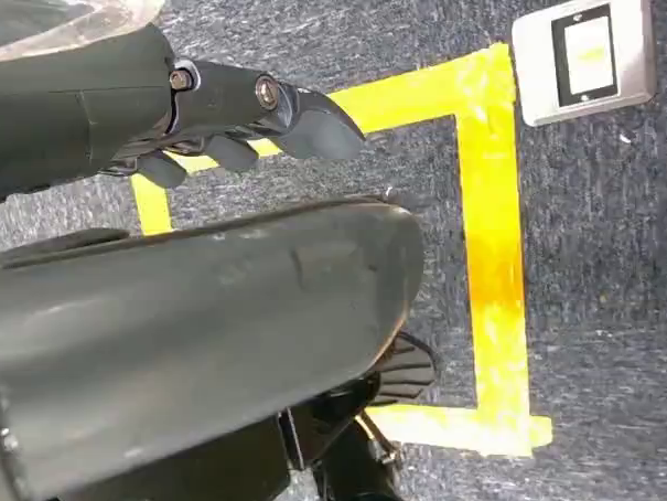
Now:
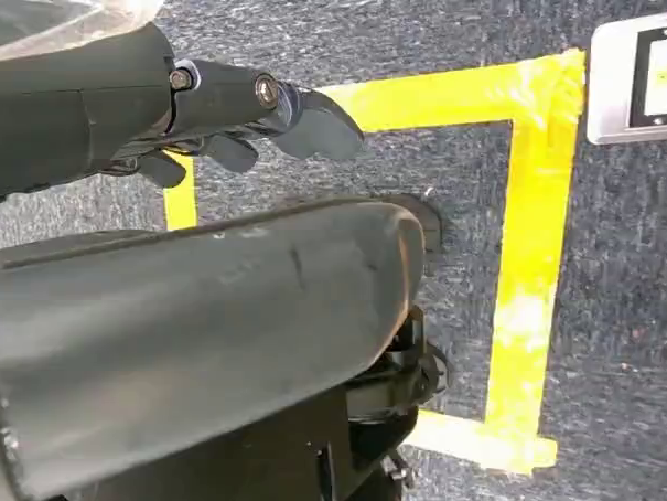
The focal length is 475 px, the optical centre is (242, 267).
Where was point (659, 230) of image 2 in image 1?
[606, 197]
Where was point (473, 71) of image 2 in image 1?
[411, 74]
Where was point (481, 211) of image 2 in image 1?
[440, 202]
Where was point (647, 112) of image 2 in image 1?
[573, 90]
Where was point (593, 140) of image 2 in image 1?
[530, 123]
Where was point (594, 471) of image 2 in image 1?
[591, 442]
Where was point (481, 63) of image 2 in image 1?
[417, 66]
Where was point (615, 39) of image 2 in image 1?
[532, 29]
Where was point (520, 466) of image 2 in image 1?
[520, 448]
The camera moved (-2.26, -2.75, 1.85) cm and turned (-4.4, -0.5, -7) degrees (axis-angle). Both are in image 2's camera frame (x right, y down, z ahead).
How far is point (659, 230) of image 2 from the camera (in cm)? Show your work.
In image 1: (606, 197)
Lens distortion: too large to triangulate
Depth by eye ≈ 49.5 cm
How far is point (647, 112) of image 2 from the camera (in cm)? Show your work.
In image 1: (573, 90)
Lens distortion: too large to triangulate
Depth by eye ≈ 47.6 cm
